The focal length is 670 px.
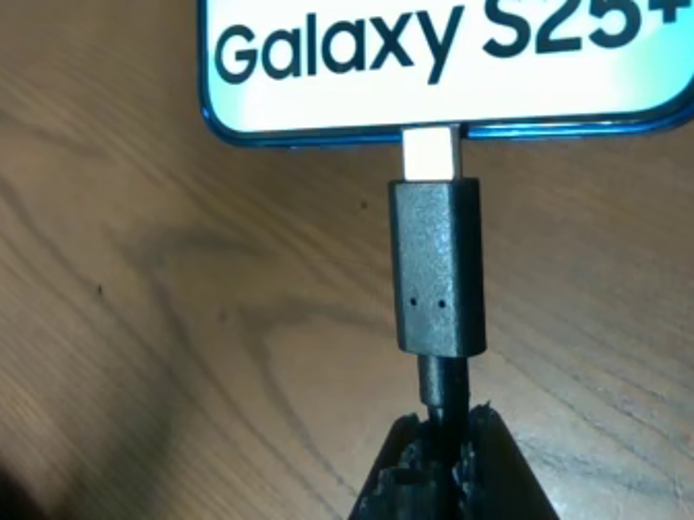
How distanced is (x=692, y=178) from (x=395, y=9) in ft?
0.652

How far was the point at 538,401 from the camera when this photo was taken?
0.853 feet

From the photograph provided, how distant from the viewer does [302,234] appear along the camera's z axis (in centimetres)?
33.4

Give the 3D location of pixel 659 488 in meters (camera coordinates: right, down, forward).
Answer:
(0.112, 0.082, 0.232)

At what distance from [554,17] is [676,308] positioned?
19.6 centimetres

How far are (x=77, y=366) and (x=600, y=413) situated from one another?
295 mm

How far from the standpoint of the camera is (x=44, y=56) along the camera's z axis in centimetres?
47.3

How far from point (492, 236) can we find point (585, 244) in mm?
40

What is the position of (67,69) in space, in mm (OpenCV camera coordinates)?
(-181, -126, 458)

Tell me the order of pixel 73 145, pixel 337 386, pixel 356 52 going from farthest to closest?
1. pixel 73 145
2. pixel 337 386
3. pixel 356 52

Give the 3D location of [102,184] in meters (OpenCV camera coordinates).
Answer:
(-0.145, -0.046, 0.421)

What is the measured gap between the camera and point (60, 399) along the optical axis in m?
0.409

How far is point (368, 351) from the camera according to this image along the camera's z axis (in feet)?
1.000

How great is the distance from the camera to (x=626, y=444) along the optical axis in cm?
24.0

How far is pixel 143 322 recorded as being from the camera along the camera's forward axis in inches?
15.10

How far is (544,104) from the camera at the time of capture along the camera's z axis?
0.074m

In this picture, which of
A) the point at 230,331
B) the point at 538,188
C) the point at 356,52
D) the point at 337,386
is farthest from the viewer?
the point at 230,331

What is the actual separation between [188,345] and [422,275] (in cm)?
29.5

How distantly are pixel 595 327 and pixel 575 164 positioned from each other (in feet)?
0.219

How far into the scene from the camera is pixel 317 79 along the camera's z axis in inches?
3.61

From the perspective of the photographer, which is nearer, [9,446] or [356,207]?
[356,207]

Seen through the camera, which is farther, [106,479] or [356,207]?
[106,479]

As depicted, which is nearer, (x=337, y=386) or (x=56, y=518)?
(x=337, y=386)
